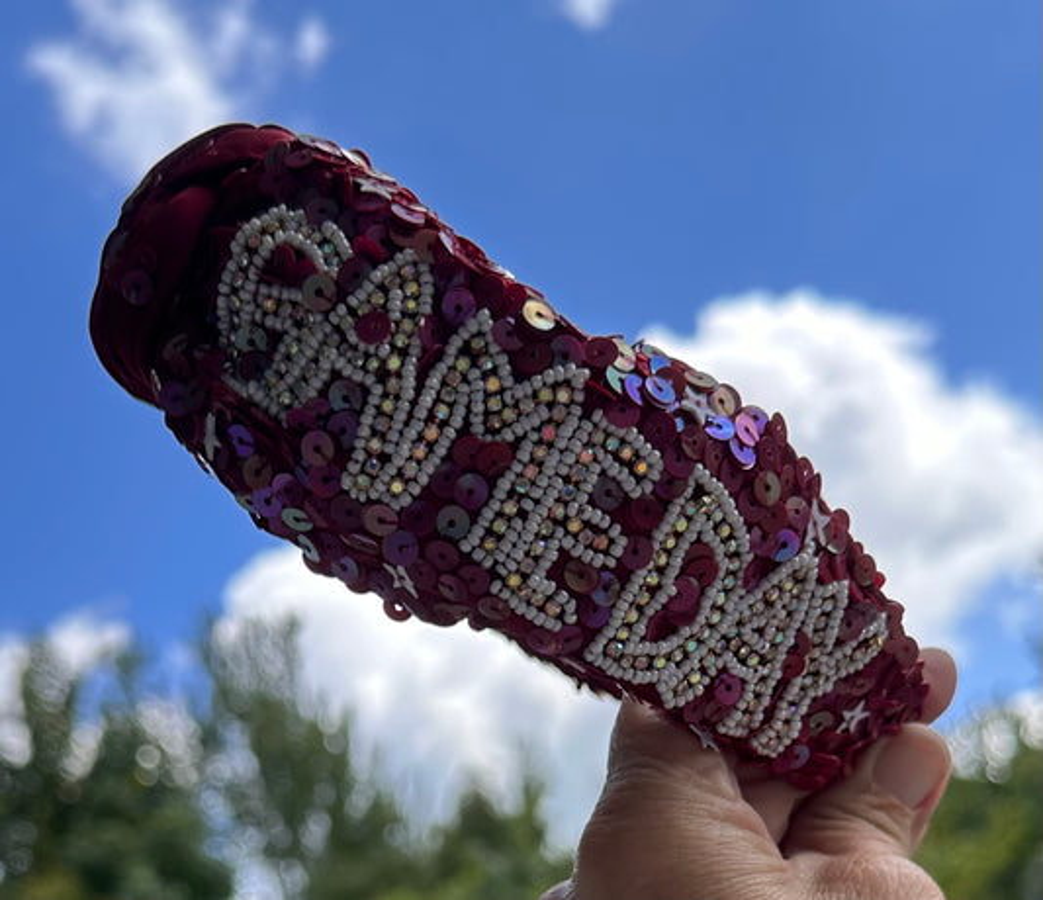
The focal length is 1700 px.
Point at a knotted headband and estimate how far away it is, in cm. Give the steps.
Pixel: (496, 454)
Opposite edges: (126, 214), (912, 719)
Span in pixels = √((912 − 126)² + (719 − 214)²) = 934 px
Actual span ≈ 15.5 cm
Depth = focal length × actual span / span in pixels = 1700 × 15.5 / 934 = 28.2 cm
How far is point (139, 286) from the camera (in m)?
0.278
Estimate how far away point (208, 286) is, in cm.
28.0
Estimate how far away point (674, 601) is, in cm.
28.9
